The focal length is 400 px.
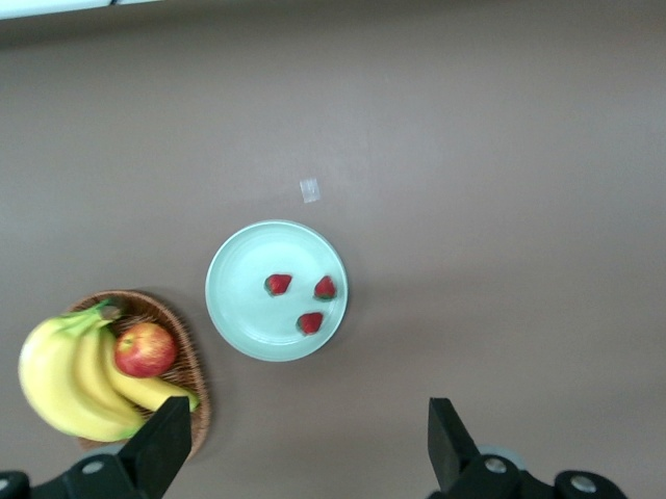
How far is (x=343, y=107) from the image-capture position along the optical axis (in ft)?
1.840

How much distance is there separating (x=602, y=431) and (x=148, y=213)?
2.424ft

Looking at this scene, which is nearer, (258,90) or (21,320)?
(258,90)

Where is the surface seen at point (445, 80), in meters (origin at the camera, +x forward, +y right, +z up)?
(0.554, 0.151, 0.240)

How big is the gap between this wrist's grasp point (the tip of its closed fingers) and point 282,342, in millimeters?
428

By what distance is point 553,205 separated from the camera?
0.565 meters

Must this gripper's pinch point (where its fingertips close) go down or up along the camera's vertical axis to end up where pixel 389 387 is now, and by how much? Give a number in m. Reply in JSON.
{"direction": "down", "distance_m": 0.134}

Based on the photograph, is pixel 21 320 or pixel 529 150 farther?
pixel 21 320

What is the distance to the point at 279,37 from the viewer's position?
0.555 m

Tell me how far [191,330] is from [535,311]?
1.645 feet

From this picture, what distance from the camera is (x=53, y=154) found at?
1.894 feet

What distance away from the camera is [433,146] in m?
0.562

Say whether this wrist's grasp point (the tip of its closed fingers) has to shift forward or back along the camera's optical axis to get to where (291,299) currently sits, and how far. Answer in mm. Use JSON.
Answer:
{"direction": "forward", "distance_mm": 417}

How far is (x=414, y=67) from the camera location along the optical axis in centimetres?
55.3

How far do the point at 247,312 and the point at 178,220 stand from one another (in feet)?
0.542

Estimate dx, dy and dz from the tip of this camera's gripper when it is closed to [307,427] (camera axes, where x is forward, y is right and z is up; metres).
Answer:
(0.438, -0.033, -0.199)

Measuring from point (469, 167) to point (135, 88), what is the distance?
0.484m

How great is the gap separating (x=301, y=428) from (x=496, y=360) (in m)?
0.307

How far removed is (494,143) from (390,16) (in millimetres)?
227

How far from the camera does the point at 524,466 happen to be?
598mm

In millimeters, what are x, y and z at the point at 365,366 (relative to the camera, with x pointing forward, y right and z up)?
(592, 43, -165)

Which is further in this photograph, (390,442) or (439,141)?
(390,442)

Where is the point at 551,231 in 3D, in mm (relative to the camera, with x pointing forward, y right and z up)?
(568, 304, 32)

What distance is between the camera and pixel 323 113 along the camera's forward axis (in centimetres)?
56.2

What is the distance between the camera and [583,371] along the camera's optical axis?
58.5 cm
